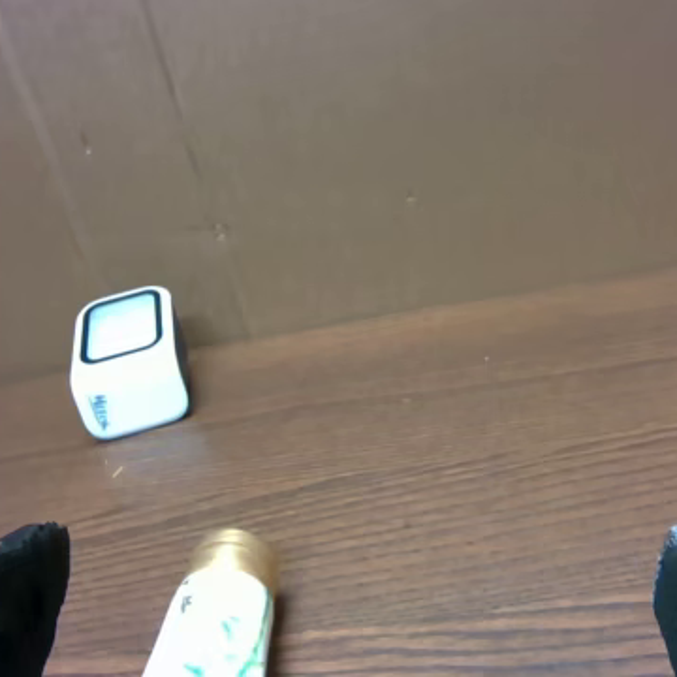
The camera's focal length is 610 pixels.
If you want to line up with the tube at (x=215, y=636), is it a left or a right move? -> left
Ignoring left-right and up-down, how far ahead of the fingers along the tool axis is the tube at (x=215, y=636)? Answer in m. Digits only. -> 0.114
